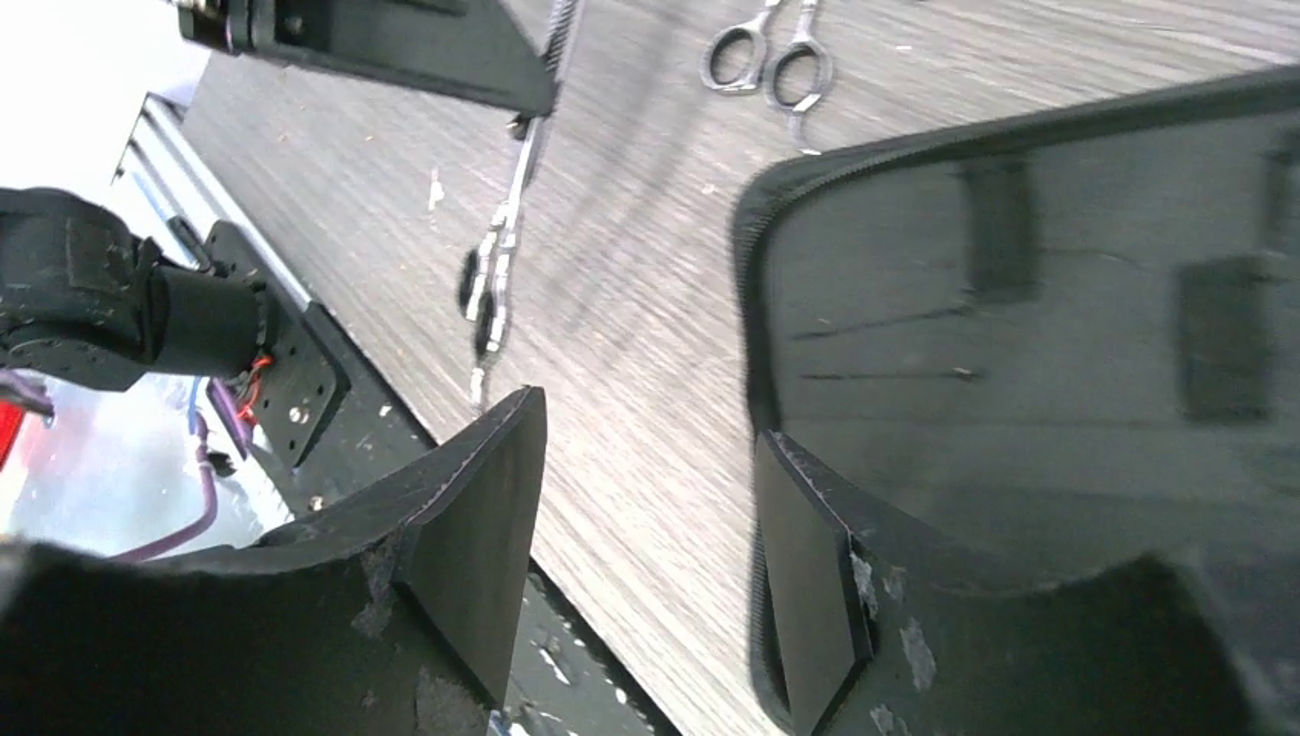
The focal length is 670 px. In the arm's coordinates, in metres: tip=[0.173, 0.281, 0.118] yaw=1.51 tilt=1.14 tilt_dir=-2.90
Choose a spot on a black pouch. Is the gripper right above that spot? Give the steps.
Black pouch: at (1017, 276)
Going straight down, the gripper lands at: (801, 460)
Offset right in the image ≈ 0.074 m
Offset up in the image ≈ 0.049 m
Image right, in the arm's axes = (cos(yaw), sin(yaw)) = (cos(1.51), sin(1.51)) = (0.061, 0.998)
Image up, in the arm's axes = (-sin(yaw), cos(yaw)) = (-0.998, 0.061)
Move = offset right × image right + offset up × image up = 0.074 × (0.061, 0.998) + 0.049 × (-0.998, 0.061) = (-0.044, 0.077) m
New position = tip + move = (0.173, 0.281) + (-0.044, 0.077) = (0.129, 0.358) m
Distance to move = √((-0.044)² + 0.077²) = 0.089 m
Lined up (within 0.02 m)? 0.089 ≥ 0.02, so no
